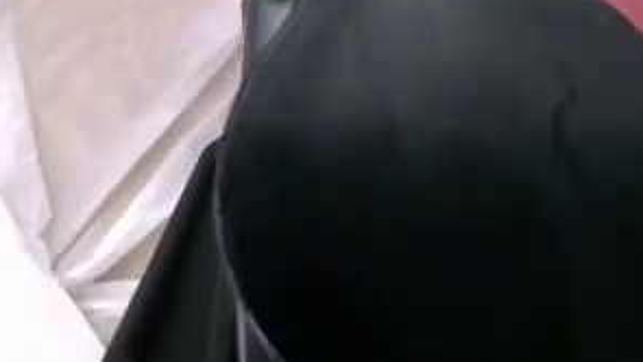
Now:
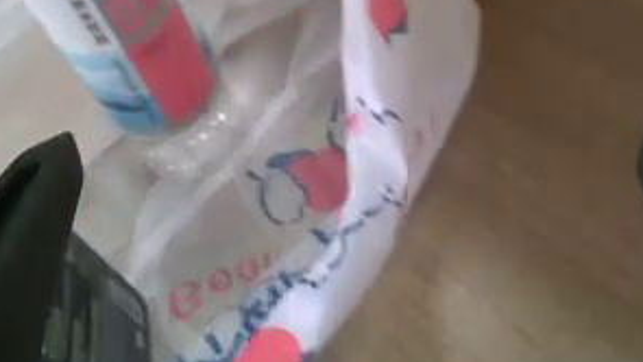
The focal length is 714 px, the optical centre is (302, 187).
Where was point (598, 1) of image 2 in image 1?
out of view
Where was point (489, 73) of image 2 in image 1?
out of view
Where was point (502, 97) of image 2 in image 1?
out of view
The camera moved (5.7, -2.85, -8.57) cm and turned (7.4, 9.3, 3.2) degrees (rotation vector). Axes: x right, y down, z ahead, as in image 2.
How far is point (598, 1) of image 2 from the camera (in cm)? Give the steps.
Same point in image 1: out of view, so can't triangulate
Depth by eye ≈ 37.1 cm
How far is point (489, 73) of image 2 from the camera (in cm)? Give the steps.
Same point in image 1: out of view, so can't triangulate
Depth by eye ≈ 36.0 cm
